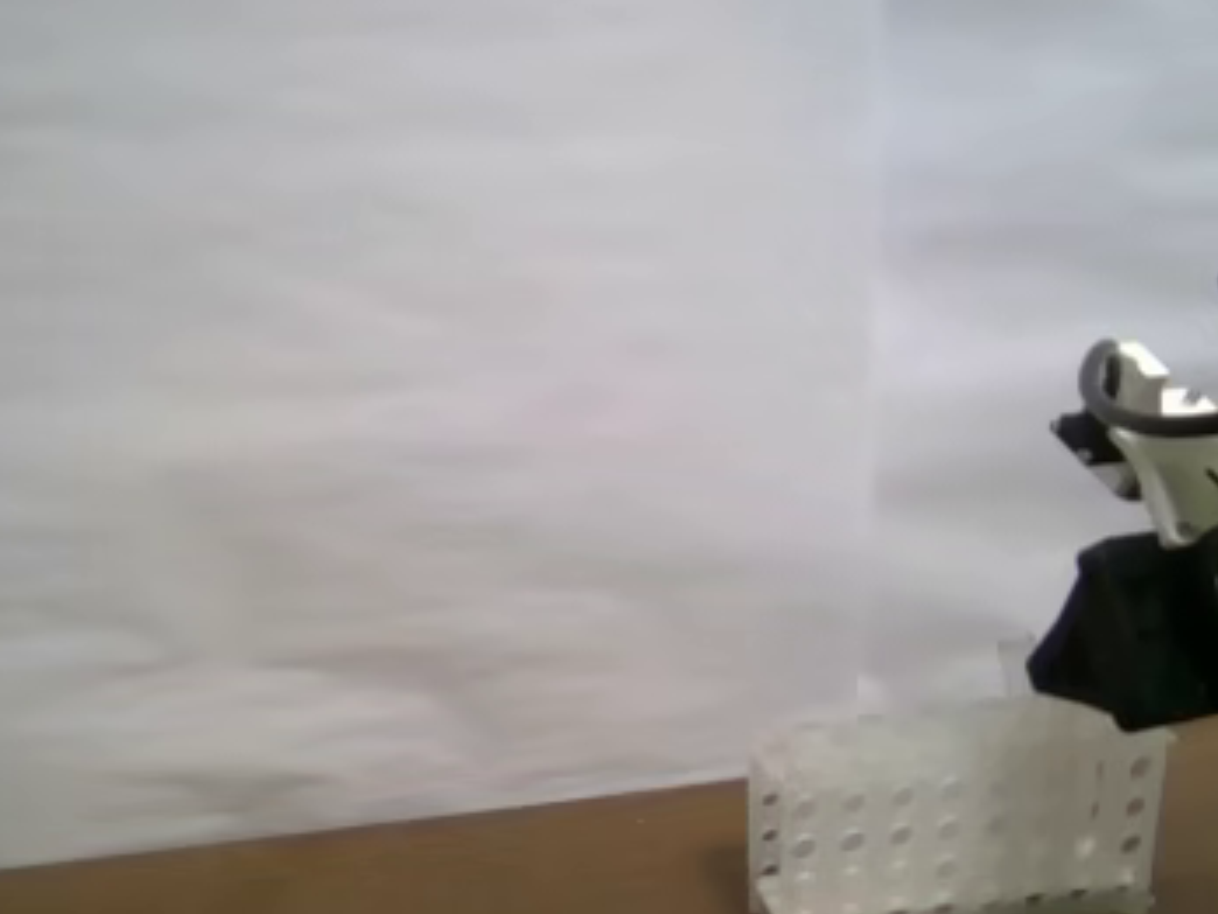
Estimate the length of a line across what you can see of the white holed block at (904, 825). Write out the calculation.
Actual size: about 19.0 cm
Edges: (747, 848), (1163, 789)
Size in pixels = sqrt((1163 - 747)^2 + (848 - 789)^2) = 420 px
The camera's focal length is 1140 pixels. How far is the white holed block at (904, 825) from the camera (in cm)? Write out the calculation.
Distance from the camera = focal length * actual size / size in pixels = 1140 * 19.0 / 420 = 51.6 cm
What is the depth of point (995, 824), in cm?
50.9
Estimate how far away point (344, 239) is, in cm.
56.3
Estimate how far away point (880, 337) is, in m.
0.613
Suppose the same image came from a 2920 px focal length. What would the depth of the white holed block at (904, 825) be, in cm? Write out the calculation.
Distance from the camera = focal length * actual size / size in pixels = 2920 * 19.0 / 420 = 132.1 cm
